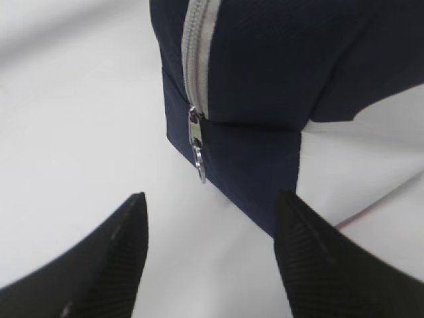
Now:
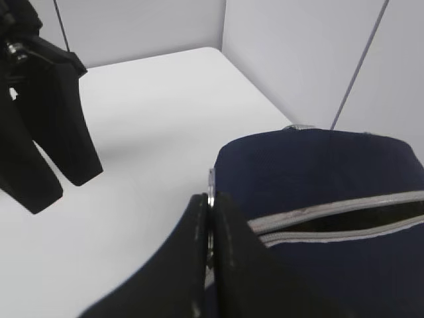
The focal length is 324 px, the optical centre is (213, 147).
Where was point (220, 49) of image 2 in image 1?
out of view
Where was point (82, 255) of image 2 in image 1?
[70, 124]
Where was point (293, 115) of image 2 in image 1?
out of view
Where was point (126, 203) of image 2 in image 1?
[100, 69]
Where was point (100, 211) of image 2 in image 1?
[72, 84]
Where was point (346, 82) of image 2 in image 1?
out of view
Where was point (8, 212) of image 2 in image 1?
out of view
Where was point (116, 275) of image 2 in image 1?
[121, 126]
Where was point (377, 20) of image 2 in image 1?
out of view
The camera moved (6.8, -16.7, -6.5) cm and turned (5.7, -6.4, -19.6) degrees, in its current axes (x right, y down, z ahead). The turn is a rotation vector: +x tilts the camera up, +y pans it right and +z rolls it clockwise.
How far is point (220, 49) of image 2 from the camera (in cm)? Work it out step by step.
Match in image 1: out of view, so can't triangulate
Estimated depth ≈ 87.6 cm
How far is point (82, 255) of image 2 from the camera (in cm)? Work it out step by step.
Match in image 1: (70, 124)
Lens distortion: small
With the camera's turn undone = (70, 124) rotated by (-5.7, 6.4, 19.6) degrees = (121, 118)
Parallax in y = 118 - 255 = -137 px
Pixels from centre = 118 - 147 = -29 px
Depth = (focal length * move down - pixels from centre * move ahead) / parallax = (324 * (-16.7) - (-29) * (-6.5)) / (-137) = (-5410.8 - 188.5) / (-137) = -5599.3 / (-137) = 40.9 cm
